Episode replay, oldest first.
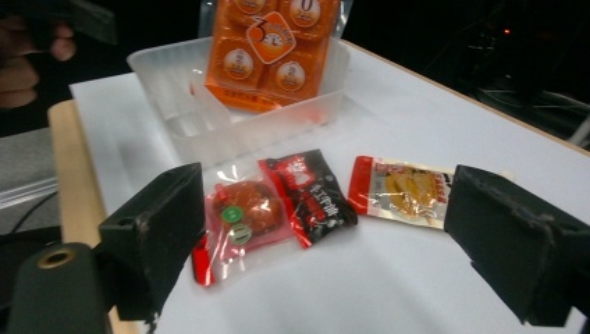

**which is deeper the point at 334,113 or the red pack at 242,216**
the point at 334,113

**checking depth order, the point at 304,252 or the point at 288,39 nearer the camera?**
the point at 304,252

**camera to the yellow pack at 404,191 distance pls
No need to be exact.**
0.29 metres

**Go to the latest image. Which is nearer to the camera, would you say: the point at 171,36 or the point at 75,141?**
the point at 75,141

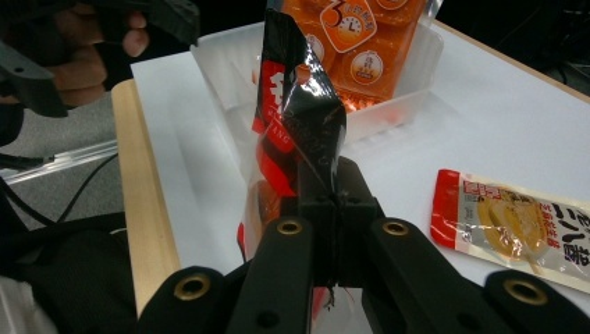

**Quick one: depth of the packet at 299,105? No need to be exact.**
0.11 metres

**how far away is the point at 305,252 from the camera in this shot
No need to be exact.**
0.06 metres

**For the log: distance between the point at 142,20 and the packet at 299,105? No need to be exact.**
0.16 metres

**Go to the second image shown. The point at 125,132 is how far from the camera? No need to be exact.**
0.39 metres

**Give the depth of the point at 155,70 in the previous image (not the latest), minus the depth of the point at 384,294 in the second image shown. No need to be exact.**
0.30 metres

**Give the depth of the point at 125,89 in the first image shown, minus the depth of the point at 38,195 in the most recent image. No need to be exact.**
-0.66 metres

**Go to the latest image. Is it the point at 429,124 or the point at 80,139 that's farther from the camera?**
the point at 80,139

